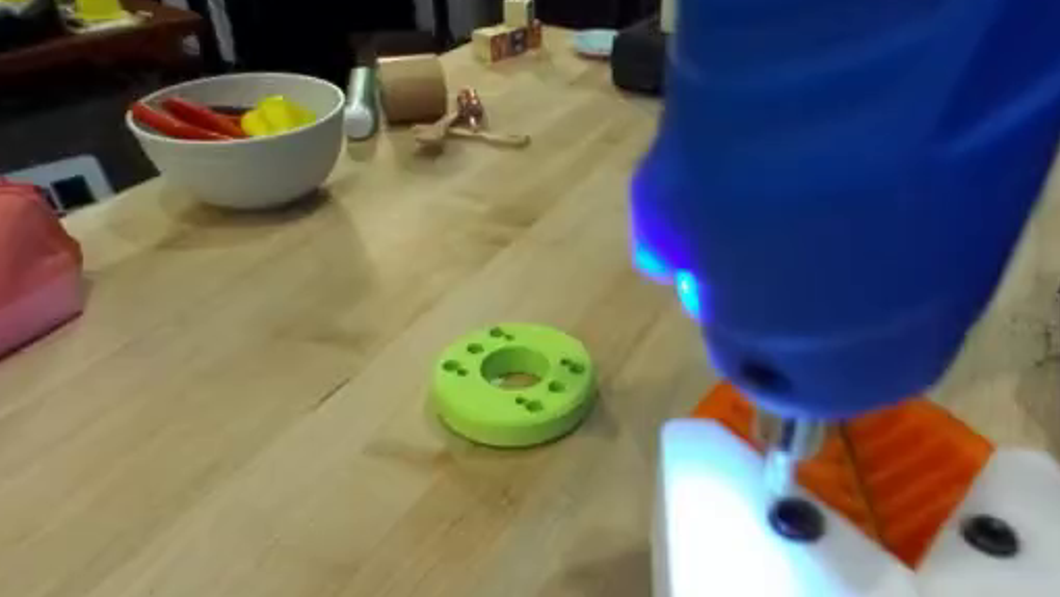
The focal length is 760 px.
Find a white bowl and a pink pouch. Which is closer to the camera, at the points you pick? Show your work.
White bowl: at (246, 173), depth ≈ 54.1 cm
Pink pouch: at (23, 256), depth ≈ 44.2 cm
Compare the depths: 44.2 < 54.1
Answer: pink pouch
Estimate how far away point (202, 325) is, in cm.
46.9
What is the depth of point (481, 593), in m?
0.323
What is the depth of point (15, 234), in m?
0.439
